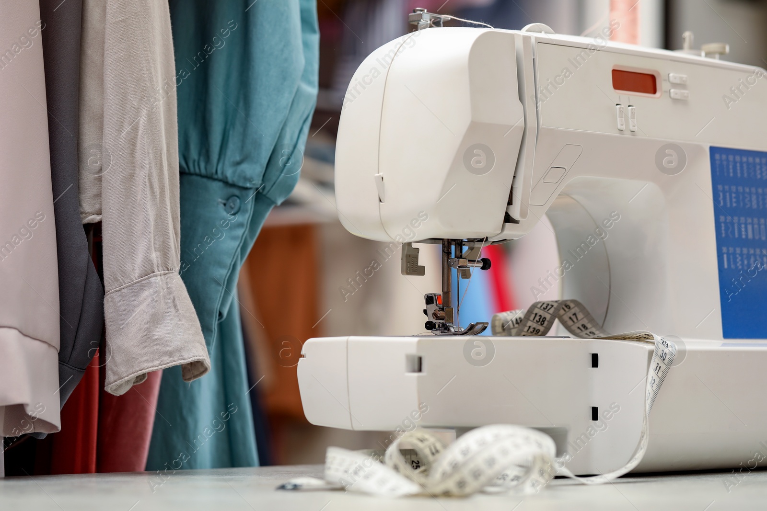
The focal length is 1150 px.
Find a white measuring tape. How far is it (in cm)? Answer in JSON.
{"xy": [488, 444], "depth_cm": 63.7}
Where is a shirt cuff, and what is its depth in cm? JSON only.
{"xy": [151, 332], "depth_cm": 71.9}
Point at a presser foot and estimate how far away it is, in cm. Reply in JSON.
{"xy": [459, 330], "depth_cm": 76.8}
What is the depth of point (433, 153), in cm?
72.9
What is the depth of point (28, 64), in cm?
72.9
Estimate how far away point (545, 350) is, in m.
0.735
